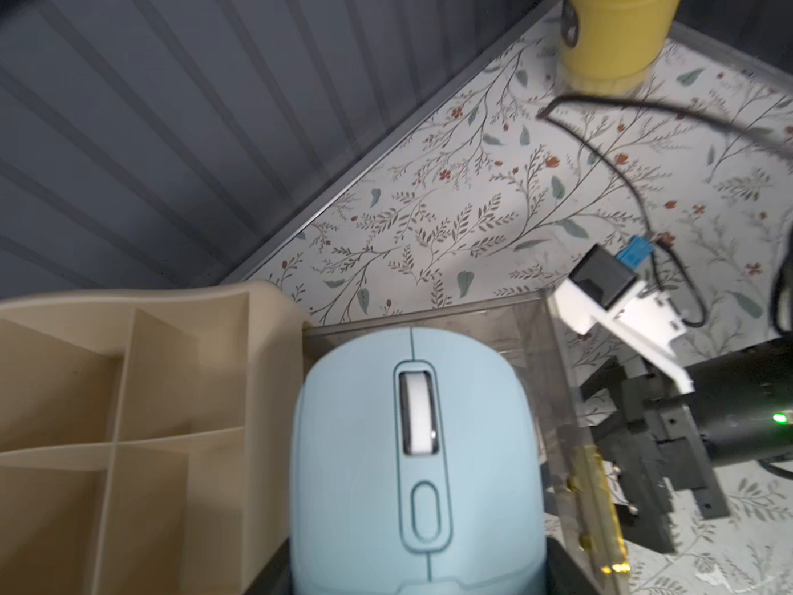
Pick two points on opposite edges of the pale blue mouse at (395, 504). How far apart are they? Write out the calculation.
True size ≈ 5.2 cm
Endpoints: (290, 504), (541, 504)
Apparent size = 541 − 290 = 251 px
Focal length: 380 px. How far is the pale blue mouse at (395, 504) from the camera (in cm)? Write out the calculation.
Depth = focal length × true size ÷ apparent size = 380 × 5.2 ÷ 251 = 7.9 cm
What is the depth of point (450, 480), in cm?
7.5
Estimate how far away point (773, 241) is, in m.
0.370
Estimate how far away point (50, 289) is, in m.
0.397
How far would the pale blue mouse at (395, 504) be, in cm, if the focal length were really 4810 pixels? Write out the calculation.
Depth = focal length × true size ÷ apparent size = 4810 × 5.2 ÷ 251 = 99.6 cm
